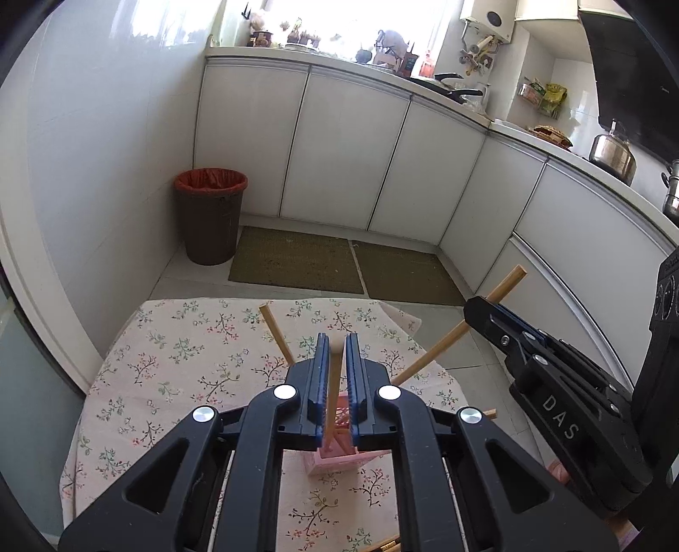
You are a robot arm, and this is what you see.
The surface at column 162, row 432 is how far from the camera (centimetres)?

23.3 centimetres

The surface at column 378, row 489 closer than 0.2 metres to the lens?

no

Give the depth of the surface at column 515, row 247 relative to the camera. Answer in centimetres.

80.0 centimetres

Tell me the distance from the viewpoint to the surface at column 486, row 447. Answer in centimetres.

5.4 centimetres

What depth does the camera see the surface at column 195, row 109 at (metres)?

0.722 metres

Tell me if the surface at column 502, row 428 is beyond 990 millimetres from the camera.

no

